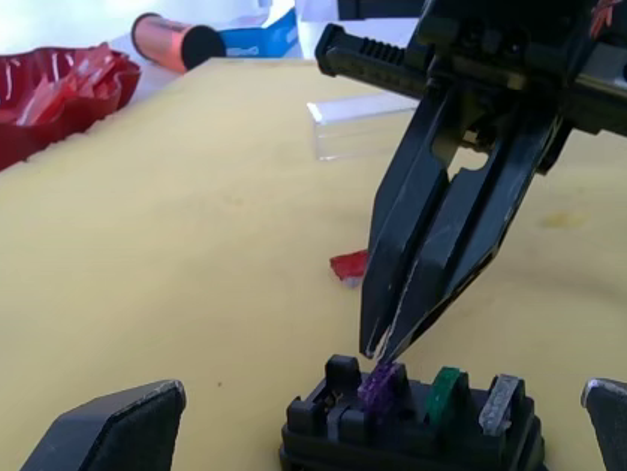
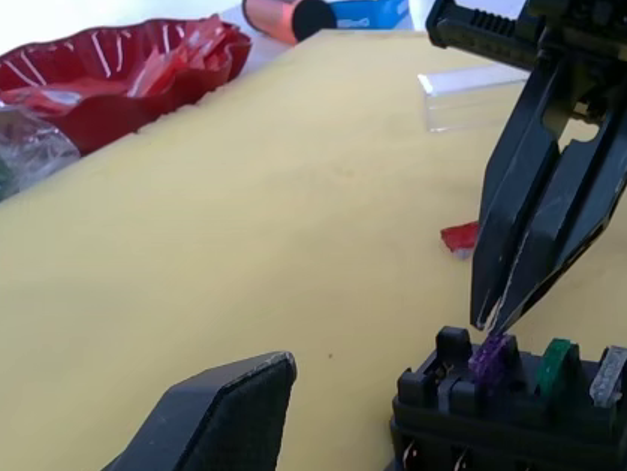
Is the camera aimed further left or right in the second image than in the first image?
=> Left.
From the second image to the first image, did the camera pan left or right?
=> Right.
